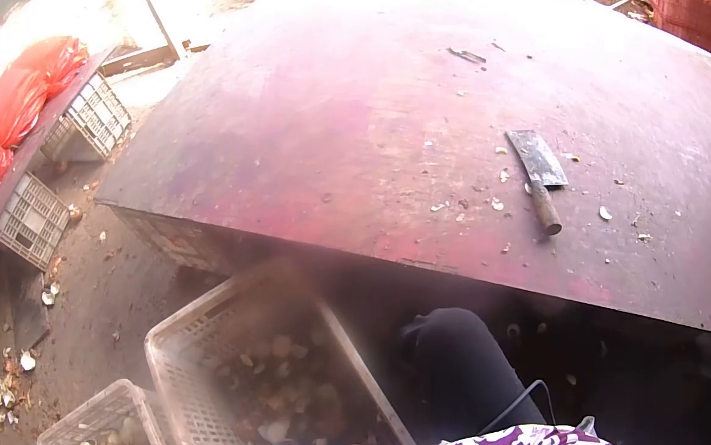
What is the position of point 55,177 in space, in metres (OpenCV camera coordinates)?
(-1.436, -0.263, 1.380)

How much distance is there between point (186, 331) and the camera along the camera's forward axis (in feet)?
2.246

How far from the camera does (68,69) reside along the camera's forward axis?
1194 millimetres

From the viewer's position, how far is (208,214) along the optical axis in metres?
0.651

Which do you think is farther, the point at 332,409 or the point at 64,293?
the point at 64,293

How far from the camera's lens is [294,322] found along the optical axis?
86.8cm

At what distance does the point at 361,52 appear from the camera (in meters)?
0.881

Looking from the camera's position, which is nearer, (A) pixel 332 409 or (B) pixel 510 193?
(B) pixel 510 193

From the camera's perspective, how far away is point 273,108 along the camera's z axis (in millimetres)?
792

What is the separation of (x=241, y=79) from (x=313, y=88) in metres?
0.215

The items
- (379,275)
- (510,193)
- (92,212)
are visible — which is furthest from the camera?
(92,212)

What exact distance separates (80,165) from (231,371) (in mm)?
1260

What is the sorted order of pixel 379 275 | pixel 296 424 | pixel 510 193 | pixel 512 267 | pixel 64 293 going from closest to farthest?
pixel 512 267 < pixel 510 193 < pixel 296 424 < pixel 379 275 < pixel 64 293

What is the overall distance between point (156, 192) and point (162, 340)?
12.00 inches

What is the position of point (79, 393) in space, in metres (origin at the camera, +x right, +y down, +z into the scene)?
(-0.862, 0.516, 0.845)

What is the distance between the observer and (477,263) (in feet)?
1.776

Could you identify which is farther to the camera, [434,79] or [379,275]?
[379,275]

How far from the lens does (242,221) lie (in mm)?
632

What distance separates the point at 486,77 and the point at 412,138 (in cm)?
28.9

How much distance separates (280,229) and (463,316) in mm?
340

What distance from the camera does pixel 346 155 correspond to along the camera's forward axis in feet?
2.252

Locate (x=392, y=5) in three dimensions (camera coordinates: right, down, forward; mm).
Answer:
(125, -685, 1036)

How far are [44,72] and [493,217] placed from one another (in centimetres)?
176.4
